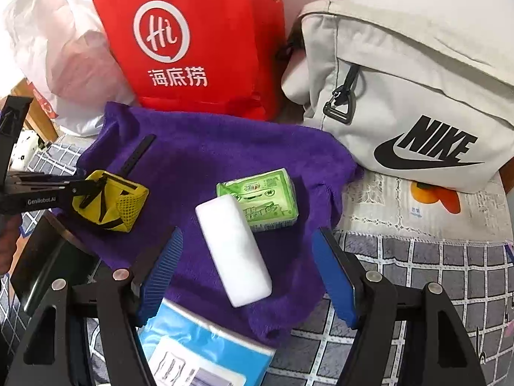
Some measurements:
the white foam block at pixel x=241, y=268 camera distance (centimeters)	14.7
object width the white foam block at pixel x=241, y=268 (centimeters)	3.3
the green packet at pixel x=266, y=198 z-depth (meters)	0.212
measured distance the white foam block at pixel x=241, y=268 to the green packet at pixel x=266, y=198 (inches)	3.1
